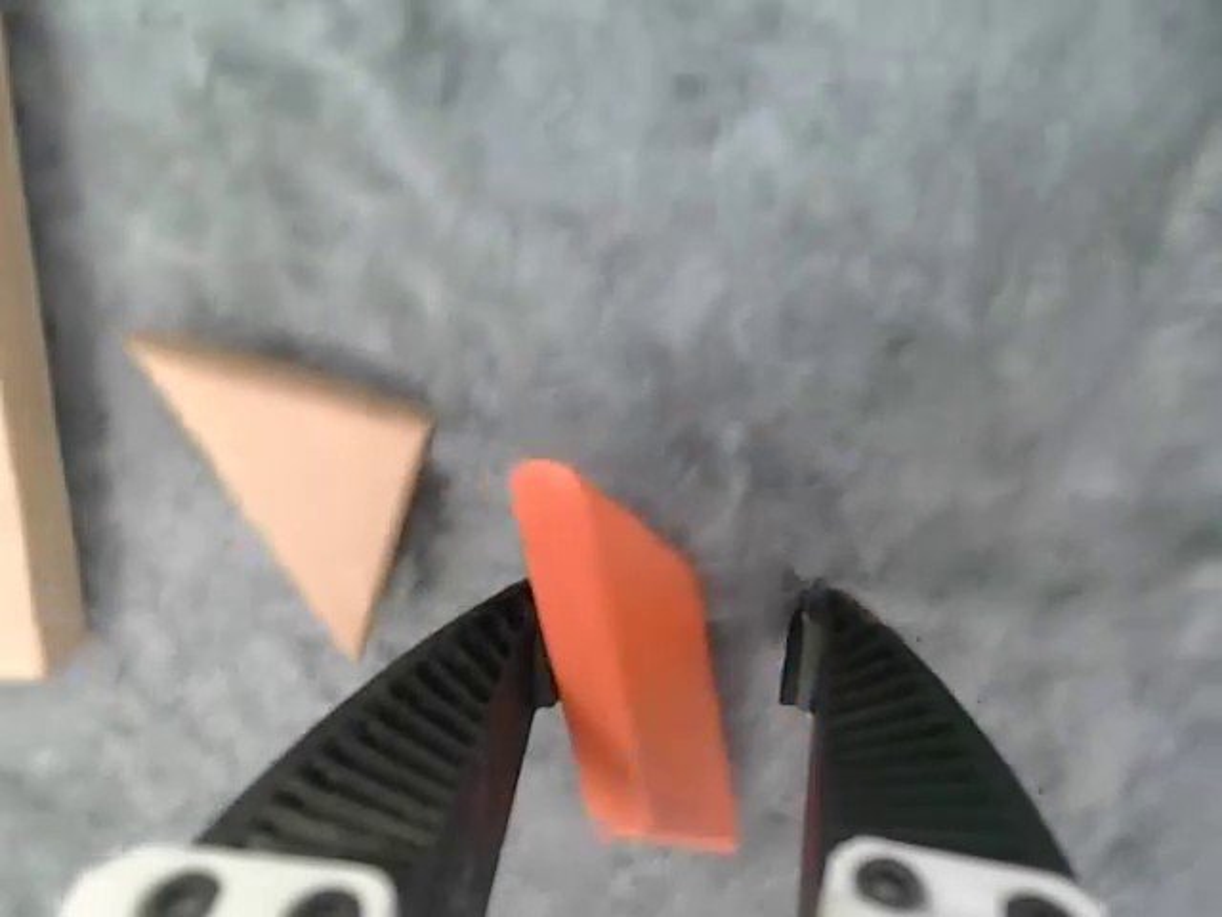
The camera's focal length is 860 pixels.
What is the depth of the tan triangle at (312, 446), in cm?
10.5
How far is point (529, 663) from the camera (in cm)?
11.4
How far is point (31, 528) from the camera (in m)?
0.113
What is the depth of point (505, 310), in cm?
10.5
